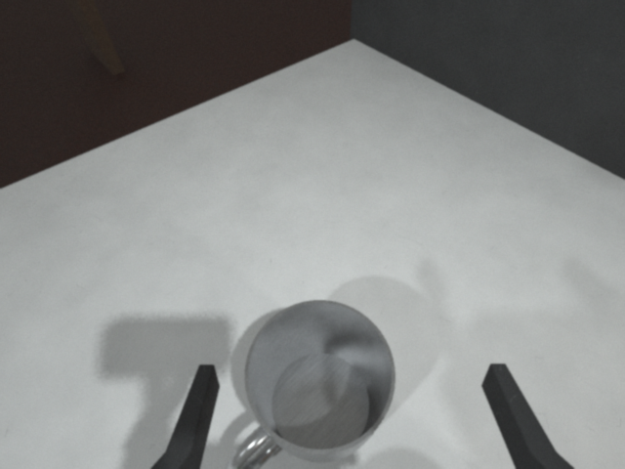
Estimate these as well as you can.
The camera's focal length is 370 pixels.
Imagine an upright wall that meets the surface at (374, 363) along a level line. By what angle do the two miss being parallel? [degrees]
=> 3
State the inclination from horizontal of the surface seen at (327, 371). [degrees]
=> 0
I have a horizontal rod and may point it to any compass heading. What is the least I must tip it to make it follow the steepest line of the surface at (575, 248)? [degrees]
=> 0
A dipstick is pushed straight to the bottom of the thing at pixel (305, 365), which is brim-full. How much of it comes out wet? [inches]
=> 3.5
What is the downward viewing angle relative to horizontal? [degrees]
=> 53
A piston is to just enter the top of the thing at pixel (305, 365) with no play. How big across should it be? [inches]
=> 3.7
